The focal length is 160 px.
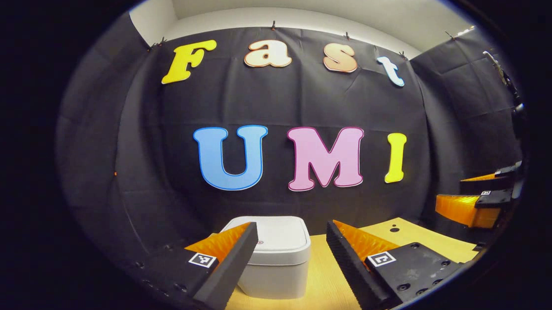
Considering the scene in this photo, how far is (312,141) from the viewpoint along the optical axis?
2.157 feet

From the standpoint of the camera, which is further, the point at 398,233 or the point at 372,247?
the point at 398,233

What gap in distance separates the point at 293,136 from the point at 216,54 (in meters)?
0.633

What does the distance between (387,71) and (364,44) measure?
0.246 m

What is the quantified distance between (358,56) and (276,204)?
1002 millimetres

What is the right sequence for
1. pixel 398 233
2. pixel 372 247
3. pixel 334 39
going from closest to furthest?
pixel 372 247 < pixel 398 233 < pixel 334 39

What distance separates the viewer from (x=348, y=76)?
25.04 inches

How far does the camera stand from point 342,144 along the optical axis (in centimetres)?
65.6

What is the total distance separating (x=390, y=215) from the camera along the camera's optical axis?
71.2 centimetres

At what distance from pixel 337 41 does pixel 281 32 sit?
12.70 inches

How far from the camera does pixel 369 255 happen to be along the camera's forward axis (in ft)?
0.213

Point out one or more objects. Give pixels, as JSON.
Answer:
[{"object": "desktop", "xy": [420, 244]}]

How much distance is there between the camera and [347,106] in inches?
25.51

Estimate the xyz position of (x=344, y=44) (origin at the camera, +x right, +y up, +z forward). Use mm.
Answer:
(365, 714, 624)

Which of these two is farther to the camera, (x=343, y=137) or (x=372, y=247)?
(x=343, y=137)

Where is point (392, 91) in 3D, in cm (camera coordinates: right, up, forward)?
(64.1, 40.8, 63.9)

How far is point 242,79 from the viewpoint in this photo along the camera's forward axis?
634 mm

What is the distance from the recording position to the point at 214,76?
62.6 cm
